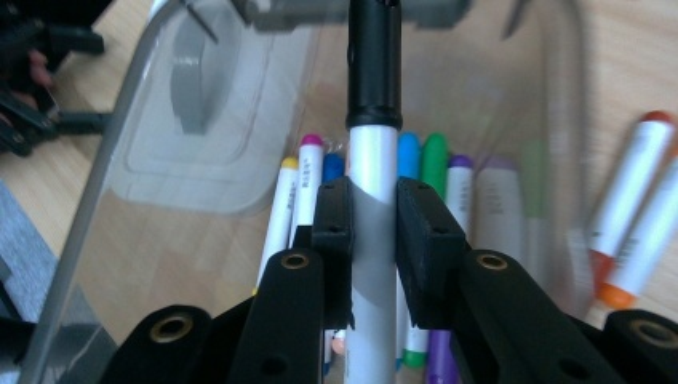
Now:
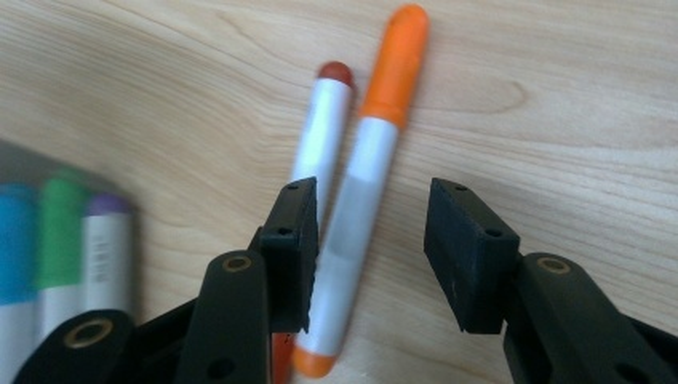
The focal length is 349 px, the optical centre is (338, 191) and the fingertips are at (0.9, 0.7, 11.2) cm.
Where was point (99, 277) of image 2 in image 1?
[462, 208]
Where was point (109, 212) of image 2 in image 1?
[468, 167]
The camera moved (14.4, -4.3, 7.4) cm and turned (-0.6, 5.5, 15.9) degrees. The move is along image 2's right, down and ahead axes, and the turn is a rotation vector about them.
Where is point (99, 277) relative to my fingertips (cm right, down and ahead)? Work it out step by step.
In image 1: (462, 208)
Lens distortion: small
Without the rotation = (462, 208) rotated by (0.6, -5.5, -15.9) degrees = (425, 175)
Disparity in x = 425 - 99 = 326 px
Pixels from centre = 425 - 338 = 87 px
Depth = (focal length * move right - pixels from centre * move ahead) / disparity = (349 * 14.4 - 87 * 7.4) / 326 = (5025.6 - 643.8) / 326 = 4381.8 / 326 = 13.4 cm
Right of the camera = (x - centre x) * depth / focal length = (99 - 338) * 13.4 / 349 = -9.2 cm
Down from the camera = (y - centre y) * depth / focal length = (277 - 191) * 13.4 / 349 = 3.3 cm
From the fingertips = (right, down, depth) - fingertips = (-9.2, 3.3, 13.4) - (0.9, 0.7, 11.2) = (-10.1, 2.6, 2.2) cm
Between the fingers? no
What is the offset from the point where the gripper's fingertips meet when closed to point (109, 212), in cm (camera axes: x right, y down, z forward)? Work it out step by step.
In image 1: (468, 167)
Lens distortion: small
Without the rotation = (468, 167) rotated by (0.6, -5.5, -15.9) degrees = (420, 135)
Disparity in x = 420 - 109 = 311 px
Pixels from centre = 420 - 338 = 82 px
Depth = (focal length * move right - pixels from centre * move ahead) / disparity = (349 * 14.4 - 82 * 7.4) / 311 = (5025.6 - 606.8) / 311 = 4418.8 / 311 = 14.2 cm
Right of the camera = (x - centre x) * depth / focal length = (109 - 338) * 14.2 / 349 = -9.3 cm
Down from the camera = (y - centre y) * depth / focal length = (212 - 191) * 14.2 / 349 = 0.9 cm
From the fingertips = (right, down, depth) - fingertips = (-9.3, 0.9, 14.2) - (0.9, 0.7, 11.2) = (-10.2, 0.2, 3.0) cm
Between the fingers? no
